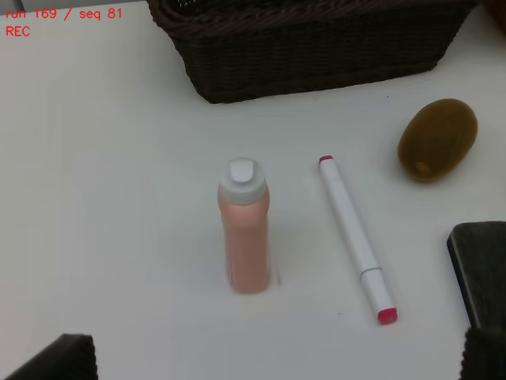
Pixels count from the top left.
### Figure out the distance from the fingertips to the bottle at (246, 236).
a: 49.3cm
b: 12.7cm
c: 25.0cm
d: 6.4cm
c: 25.0cm

